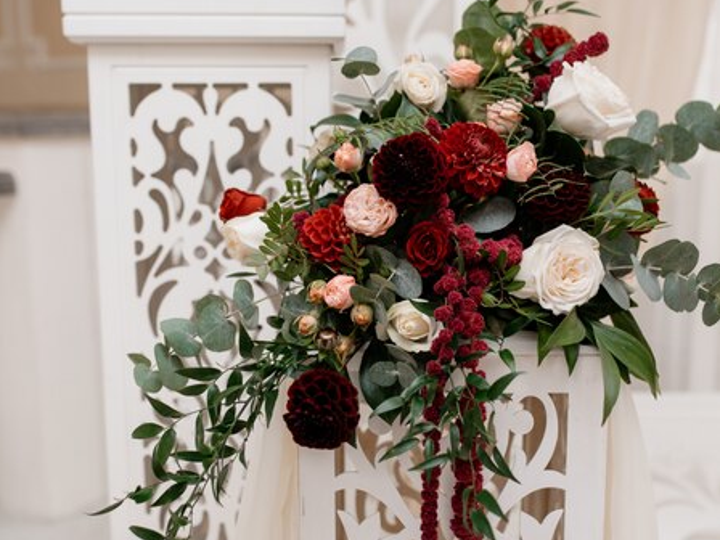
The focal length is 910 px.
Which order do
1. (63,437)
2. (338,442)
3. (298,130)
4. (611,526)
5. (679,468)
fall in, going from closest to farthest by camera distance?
(338,442)
(611,526)
(298,130)
(679,468)
(63,437)

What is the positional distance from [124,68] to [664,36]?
1.30 meters

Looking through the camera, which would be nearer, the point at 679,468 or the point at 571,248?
the point at 571,248

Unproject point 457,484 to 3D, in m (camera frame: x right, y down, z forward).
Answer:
(0.10, 0.21, 0.90)

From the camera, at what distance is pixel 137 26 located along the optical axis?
1.21 metres

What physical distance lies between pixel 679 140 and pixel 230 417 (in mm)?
618

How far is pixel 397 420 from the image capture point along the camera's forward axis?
1.06 m

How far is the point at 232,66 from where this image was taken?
1.25 metres

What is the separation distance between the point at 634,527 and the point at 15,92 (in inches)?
184

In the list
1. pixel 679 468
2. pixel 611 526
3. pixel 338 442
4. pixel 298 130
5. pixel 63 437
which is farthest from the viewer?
pixel 63 437

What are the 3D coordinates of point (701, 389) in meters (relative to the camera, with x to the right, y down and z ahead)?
(1.01, 0.35, 2.67)

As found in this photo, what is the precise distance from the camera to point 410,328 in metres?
0.88

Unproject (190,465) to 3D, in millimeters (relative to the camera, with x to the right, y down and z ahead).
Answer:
(-247, 285, 1323)

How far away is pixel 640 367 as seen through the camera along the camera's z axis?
3.06 ft

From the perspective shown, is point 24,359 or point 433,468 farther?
point 24,359

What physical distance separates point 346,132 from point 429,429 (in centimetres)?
35

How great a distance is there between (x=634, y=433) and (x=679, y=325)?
1790 millimetres

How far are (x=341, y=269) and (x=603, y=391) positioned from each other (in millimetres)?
305

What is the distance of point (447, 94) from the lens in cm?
105

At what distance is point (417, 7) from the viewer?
192 cm

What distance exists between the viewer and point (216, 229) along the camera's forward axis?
131cm

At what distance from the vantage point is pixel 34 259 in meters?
2.52

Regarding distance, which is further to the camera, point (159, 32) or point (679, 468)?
point (679, 468)
